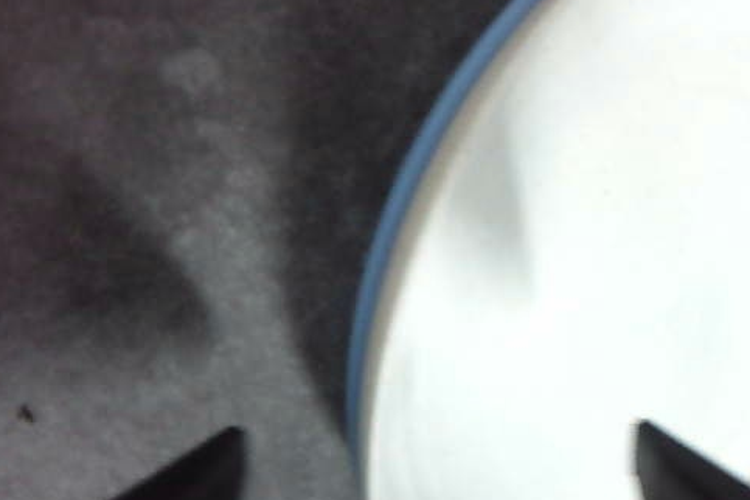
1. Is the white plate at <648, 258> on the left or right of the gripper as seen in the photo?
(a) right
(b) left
a
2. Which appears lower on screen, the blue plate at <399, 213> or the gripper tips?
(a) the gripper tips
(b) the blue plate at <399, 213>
a
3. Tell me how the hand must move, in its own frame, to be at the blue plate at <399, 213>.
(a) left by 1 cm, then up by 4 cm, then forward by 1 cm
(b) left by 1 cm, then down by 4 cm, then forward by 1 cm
a
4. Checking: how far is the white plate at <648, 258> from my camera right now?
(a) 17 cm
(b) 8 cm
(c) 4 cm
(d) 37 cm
a
